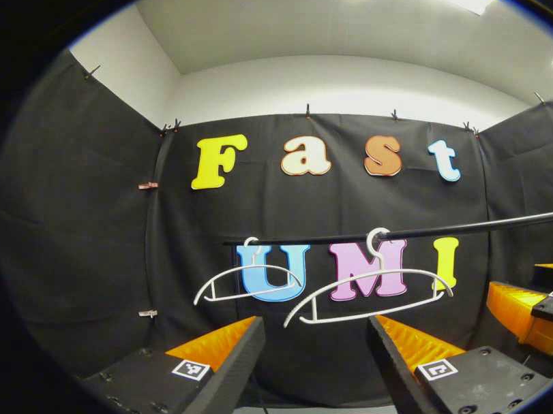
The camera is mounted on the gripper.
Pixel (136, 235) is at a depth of 35.4 inches.
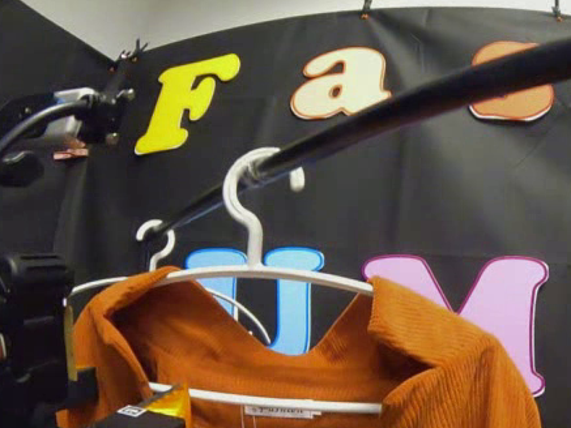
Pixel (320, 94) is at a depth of 38.0 inches.
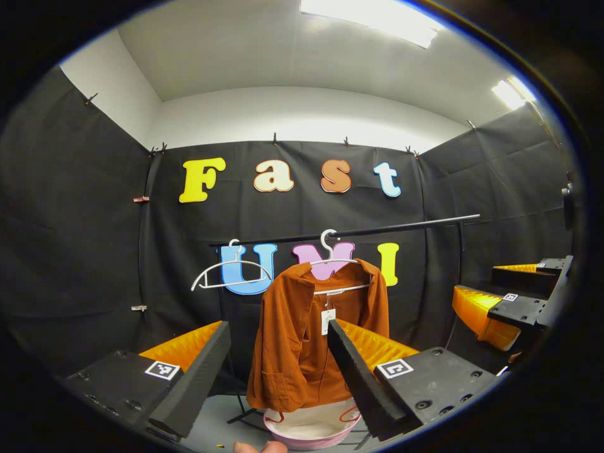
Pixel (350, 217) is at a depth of 45.3 inches.
